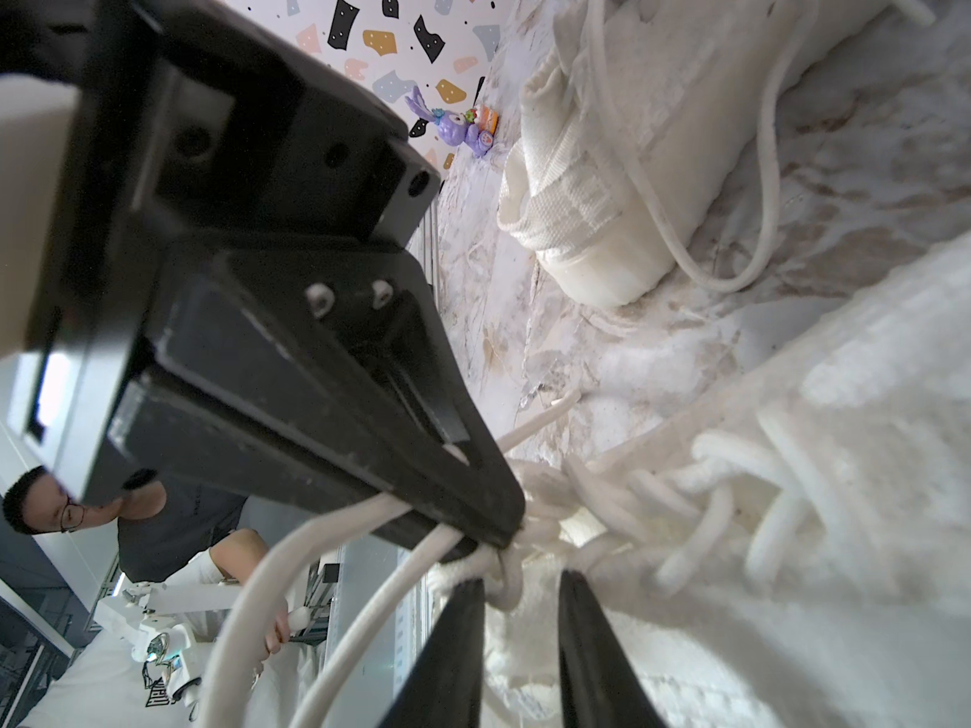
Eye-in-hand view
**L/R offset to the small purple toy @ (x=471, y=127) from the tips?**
Probably 5.6 centimetres to the left.

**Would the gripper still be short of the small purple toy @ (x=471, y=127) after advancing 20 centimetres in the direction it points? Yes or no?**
Yes.

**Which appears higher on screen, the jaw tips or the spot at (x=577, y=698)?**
In the image, the jaw tips appear higher than the spot at (x=577, y=698).

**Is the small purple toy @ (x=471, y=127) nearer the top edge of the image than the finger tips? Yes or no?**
Yes.

